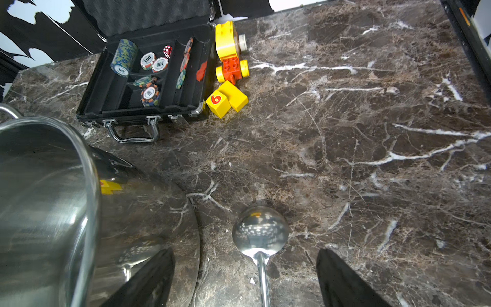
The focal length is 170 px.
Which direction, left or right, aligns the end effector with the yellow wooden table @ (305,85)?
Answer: I don't see the yellow wooden table anywhere in the frame.
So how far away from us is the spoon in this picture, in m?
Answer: About 0.207 m.
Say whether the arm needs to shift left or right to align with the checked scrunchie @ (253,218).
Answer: I can't tell, because I don't see any checked scrunchie.
